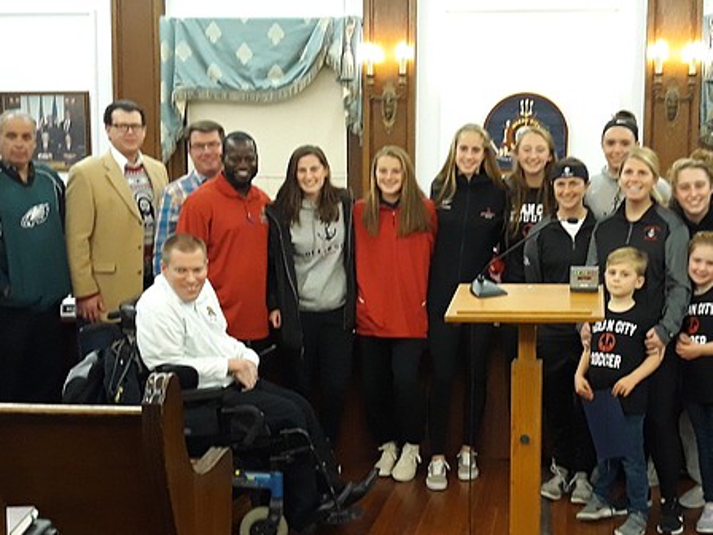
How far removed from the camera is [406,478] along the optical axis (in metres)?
4.70

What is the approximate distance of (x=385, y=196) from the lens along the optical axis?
15.3ft

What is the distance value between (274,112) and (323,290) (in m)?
3.87

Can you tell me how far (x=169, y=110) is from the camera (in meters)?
8.21

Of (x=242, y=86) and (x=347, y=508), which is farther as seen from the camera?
(x=242, y=86)

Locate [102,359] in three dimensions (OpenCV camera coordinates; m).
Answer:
(-0.96, 0.35, 3.84)

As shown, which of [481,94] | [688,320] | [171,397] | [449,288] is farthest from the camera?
[481,94]

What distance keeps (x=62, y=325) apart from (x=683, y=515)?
10.2 feet

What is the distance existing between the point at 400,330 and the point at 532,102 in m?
3.76

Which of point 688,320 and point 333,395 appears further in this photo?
point 333,395

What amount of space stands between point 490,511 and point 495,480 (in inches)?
16.4

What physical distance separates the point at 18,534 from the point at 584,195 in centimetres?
325

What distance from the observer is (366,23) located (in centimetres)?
793

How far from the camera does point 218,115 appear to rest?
829 centimetres

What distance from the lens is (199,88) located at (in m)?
8.15

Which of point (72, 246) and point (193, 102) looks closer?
point (72, 246)

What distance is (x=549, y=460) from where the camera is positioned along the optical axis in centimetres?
477

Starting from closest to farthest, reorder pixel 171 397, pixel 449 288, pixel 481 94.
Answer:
pixel 171 397, pixel 449 288, pixel 481 94

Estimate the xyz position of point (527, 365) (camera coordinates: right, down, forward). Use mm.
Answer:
(560, 321, 3162)

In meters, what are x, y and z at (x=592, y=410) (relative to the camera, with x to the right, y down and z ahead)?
(0.98, 0.59, 3.97)

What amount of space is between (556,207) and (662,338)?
3.15ft

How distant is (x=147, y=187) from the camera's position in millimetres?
5252

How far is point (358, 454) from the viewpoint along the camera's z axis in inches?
195
